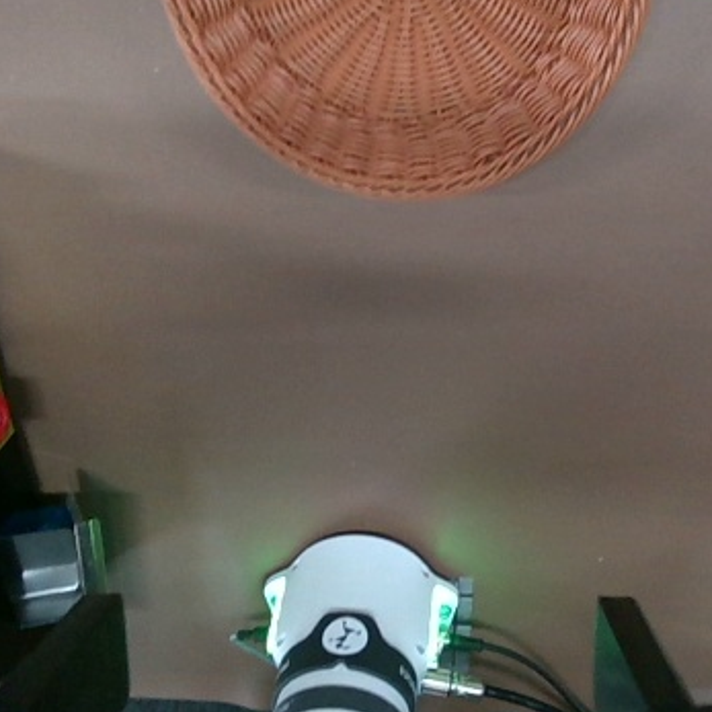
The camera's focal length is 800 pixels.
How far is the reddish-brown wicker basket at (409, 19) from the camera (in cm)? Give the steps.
True size ≈ 27.9 cm
Edges: (175, 23), (641, 23)
Size in pixels = 641 − 175 = 466 px
Distance = focal length × true size ÷ size in pixels = 800 × 27.9 ÷ 466 = 47.9 cm
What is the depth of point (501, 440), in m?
0.688
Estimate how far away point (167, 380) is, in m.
0.674
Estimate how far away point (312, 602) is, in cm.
68.6
